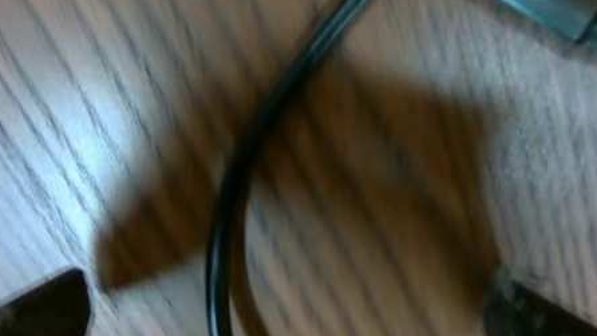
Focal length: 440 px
[request] Please give distance of the spot at pixel (499,60) from the spot at pixel (584,130). (Unit: inches) A rough figure will do.
[reply] approximately 1 inch
[request] If I'm looking through this camera, how far away is the spot at pixel (12,157)? (Unit: inches) A rough figure will do.
[reply] approximately 4 inches
[request] The spot at pixel (433,50) is how far from the camera? (Unit: inches) A rough figure will do.
[reply] approximately 3 inches
[request] Need depth of the spot at pixel (584,130) from the camera. (Unit: inches) A rough figure will do.
[reply] approximately 3 inches
[request] Give me the depth of the spot at pixel (459,159). (Unit: inches) A rough figure will do.
[reply] approximately 3 inches
[request] Give the 3D distance separating the spot at pixel (471,8) and the spot at pixel (459,159). (Unit: inches) A rough figure will do.
[reply] approximately 1 inch
[request] Tell me how far it is between the spot at pixel (433,50) and the spot at pixel (12,157). (Unit: inches) A rough figure will do.
[reply] approximately 4 inches
